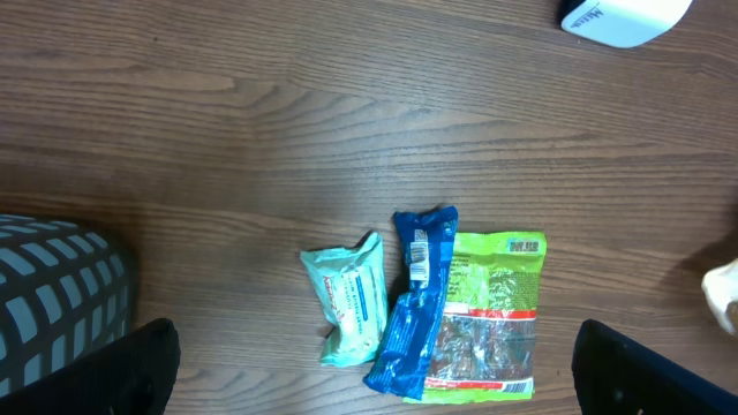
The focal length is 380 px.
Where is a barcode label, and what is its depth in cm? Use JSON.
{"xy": [513, 386], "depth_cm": 38.8}
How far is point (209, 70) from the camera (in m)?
0.336
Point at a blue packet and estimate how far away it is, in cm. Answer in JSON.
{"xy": [427, 229], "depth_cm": 35.2}
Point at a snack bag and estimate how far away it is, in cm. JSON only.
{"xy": [344, 270], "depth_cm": 34.1}
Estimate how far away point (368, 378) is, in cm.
36.6
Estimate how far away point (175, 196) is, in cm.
34.6
